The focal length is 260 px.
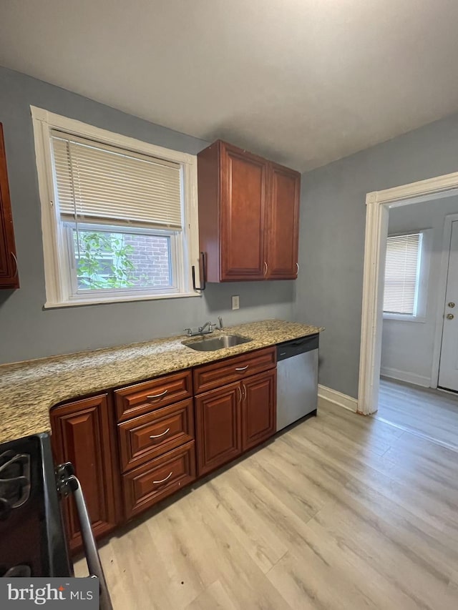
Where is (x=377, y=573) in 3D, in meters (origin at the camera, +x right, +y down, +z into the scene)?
(0.73, 1.31, 1.27)

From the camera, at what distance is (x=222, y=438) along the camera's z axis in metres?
1.84

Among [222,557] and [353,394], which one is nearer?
[222,557]

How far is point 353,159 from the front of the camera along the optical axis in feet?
8.26

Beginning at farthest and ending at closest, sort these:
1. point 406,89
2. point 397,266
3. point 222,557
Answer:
point 397,266
point 406,89
point 222,557

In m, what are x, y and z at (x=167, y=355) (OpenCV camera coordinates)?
(-0.41, 0.34, 1.74)

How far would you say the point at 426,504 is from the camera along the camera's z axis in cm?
163

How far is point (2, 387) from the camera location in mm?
1302

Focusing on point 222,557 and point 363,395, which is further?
point 363,395

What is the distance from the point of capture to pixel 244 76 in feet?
5.11

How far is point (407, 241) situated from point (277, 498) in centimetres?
334

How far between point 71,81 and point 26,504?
2132mm

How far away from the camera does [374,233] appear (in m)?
2.40

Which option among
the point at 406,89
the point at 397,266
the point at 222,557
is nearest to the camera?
the point at 222,557

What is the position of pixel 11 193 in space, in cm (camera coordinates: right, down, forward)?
(-128, -66, 153)

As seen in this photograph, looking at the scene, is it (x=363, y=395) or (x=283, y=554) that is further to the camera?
(x=363, y=395)

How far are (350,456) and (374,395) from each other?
813 mm

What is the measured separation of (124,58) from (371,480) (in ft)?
10.0

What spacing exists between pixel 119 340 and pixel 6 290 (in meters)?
0.74

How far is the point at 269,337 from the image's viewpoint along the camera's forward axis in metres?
2.15

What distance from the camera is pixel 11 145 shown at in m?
1.52

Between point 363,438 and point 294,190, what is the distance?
236 cm

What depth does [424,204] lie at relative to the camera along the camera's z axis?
3.18 m
